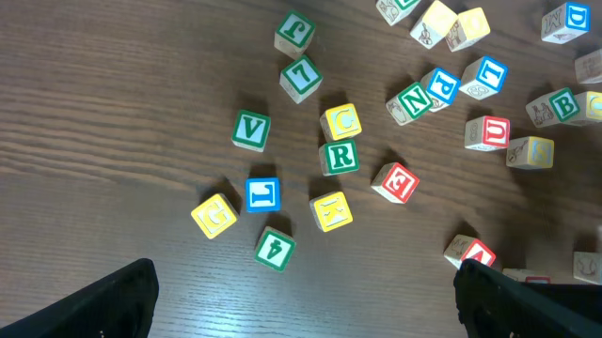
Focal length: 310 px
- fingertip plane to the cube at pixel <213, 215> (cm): 15.4
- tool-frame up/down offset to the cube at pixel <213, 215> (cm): 8.4 down
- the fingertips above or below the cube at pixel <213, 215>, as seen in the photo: below
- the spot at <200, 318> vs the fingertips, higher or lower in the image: lower
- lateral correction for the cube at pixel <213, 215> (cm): 7.9 to the left
